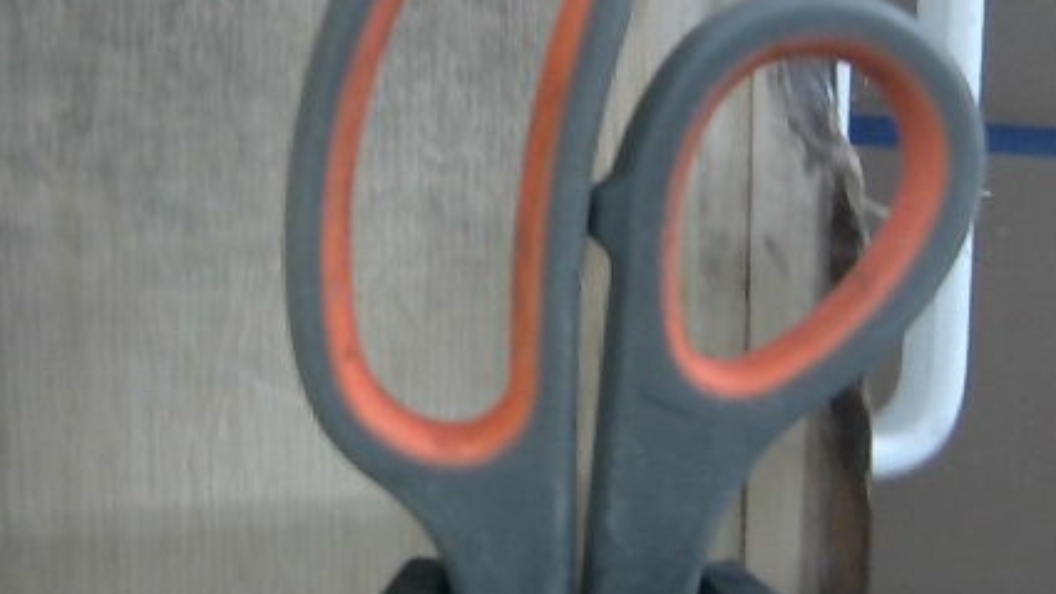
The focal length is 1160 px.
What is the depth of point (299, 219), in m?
0.14
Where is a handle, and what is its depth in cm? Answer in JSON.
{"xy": [490, 478], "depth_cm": 13.2}
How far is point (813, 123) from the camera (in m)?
0.20
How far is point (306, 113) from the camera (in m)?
0.14
